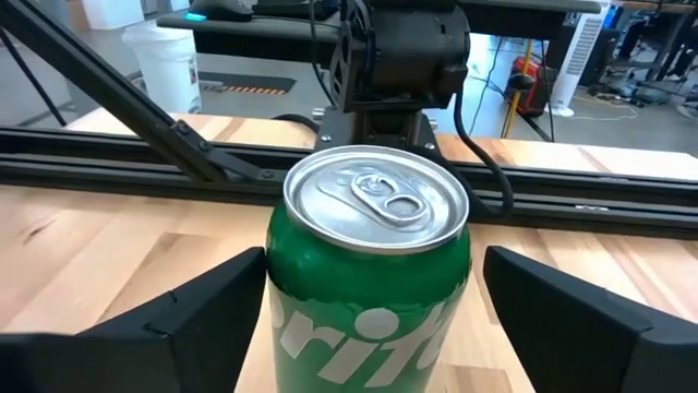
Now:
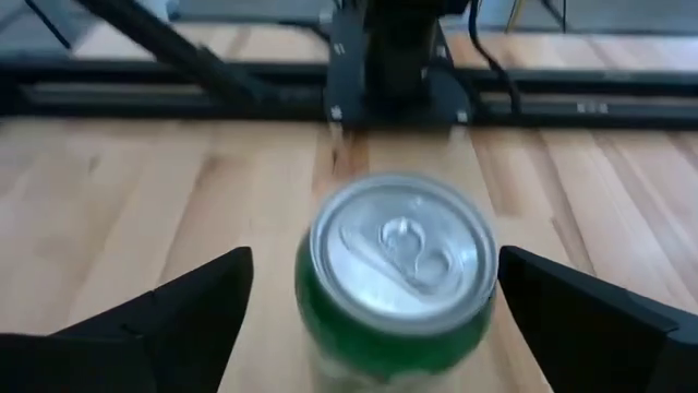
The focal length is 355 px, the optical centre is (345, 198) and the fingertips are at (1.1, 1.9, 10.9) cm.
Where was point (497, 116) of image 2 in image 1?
[490, 207]
